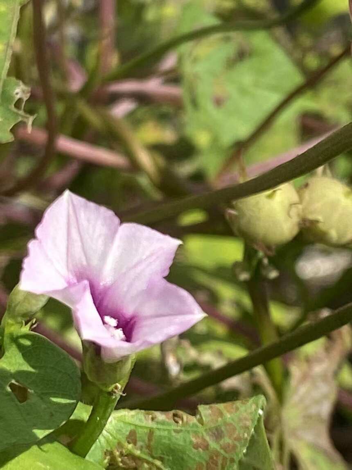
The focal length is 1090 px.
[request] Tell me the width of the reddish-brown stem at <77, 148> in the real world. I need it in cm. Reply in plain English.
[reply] A gripper closing on the reddish-brown stem at <77, 148> needs an opening of about 0.3 centimetres.
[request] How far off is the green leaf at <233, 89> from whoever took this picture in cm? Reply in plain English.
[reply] The depth of the green leaf at <233, 89> is 20.4 centimetres.
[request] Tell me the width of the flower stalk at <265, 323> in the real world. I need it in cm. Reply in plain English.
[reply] Edge to edge, the flower stalk at <265, 323> spans 0.2 centimetres.
